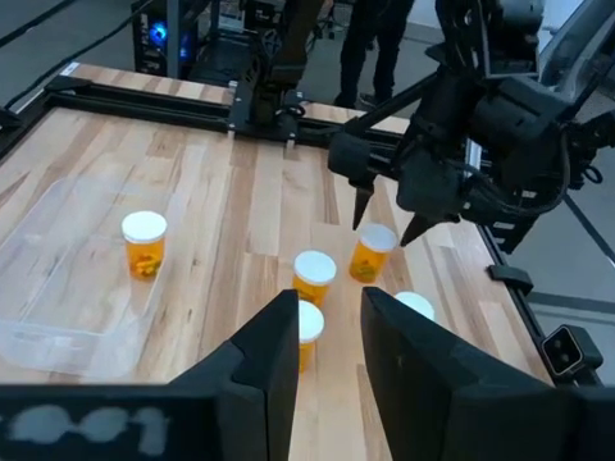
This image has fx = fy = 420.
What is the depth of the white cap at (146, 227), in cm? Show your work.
True span ≈ 4.4 cm
Opposite edges: (122, 227), (165, 227)
Span in the image = 165 - 122 = 43 px
Depth = focal length · true span / span in the image = 420 · 4.4 / 43 = 43.0 cm
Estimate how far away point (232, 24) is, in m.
3.269
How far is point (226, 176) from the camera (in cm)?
65.3
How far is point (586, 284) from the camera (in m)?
1.959
